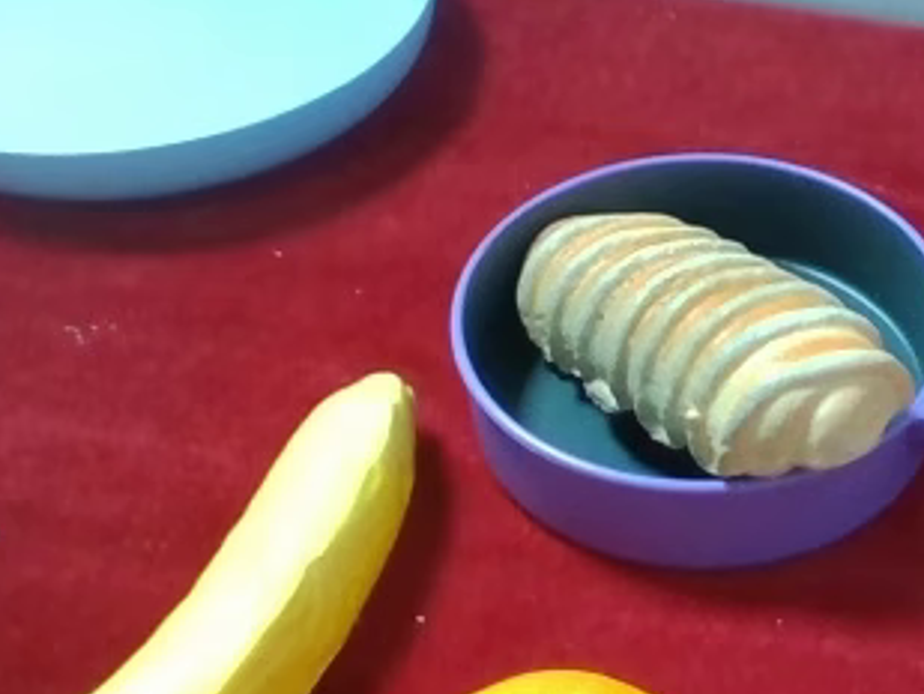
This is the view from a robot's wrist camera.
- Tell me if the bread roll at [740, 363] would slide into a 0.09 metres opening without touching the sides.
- yes
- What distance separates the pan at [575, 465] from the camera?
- Somewhere near 47.6 centimetres.
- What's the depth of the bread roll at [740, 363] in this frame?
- 46.6 centimetres or so.
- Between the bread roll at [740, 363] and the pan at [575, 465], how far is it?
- I get 5.1 centimetres.
